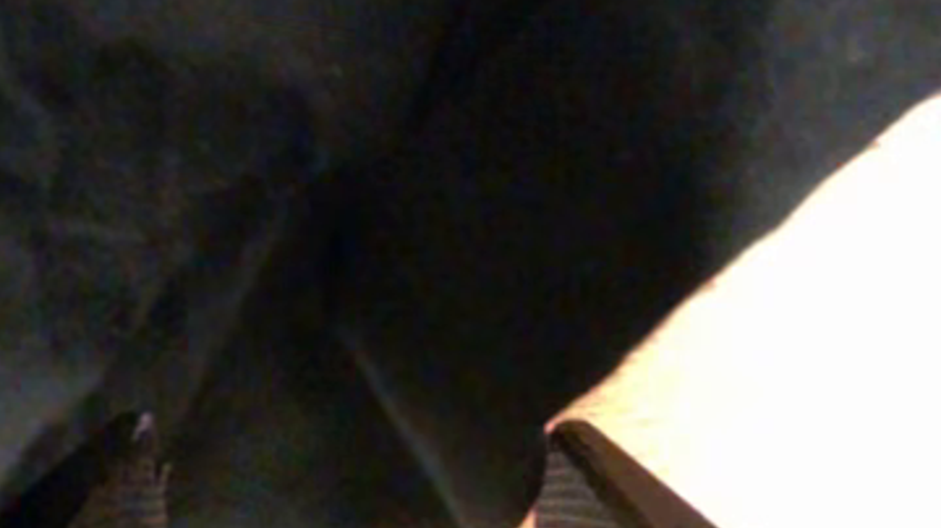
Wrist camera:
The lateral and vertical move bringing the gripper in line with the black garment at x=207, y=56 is 2 cm left and 3 cm up.
